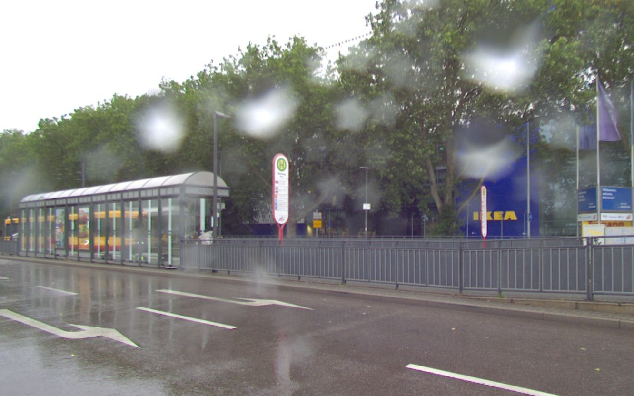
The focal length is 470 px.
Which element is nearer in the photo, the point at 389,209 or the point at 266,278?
the point at 266,278

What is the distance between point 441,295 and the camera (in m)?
8.45

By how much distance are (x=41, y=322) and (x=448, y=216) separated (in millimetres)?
30875

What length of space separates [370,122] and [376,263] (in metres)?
22.9

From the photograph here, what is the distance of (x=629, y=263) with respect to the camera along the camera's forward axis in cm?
653

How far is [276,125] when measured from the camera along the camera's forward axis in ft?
132

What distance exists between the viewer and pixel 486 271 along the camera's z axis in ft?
26.4

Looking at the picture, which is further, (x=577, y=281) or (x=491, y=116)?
(x=491, y=116)

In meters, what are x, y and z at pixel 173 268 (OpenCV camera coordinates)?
(-4.97, 2.39, 16.77)

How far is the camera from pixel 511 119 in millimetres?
26328

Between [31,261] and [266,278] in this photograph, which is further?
[31,261]

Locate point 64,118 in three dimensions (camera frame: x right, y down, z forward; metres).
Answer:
(-34.85, -10.69, 69.05)

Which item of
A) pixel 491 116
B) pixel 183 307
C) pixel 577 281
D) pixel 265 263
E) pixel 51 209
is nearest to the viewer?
pixel 577 281

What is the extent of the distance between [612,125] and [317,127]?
20.8 metres

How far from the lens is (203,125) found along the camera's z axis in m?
40.2

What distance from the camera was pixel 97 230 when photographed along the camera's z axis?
764 inches

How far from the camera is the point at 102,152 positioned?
59.4 metres

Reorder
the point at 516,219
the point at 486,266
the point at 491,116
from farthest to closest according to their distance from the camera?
the point at 516,219, the point at 491,116, the point at 486,266

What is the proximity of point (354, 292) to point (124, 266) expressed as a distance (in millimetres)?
11604

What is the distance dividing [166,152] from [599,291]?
45.0m

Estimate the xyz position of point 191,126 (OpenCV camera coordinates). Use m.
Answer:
(-10.60, -5.89, 41.66)

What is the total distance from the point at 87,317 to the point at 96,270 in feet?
11.4

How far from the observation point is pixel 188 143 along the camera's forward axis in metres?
44.4
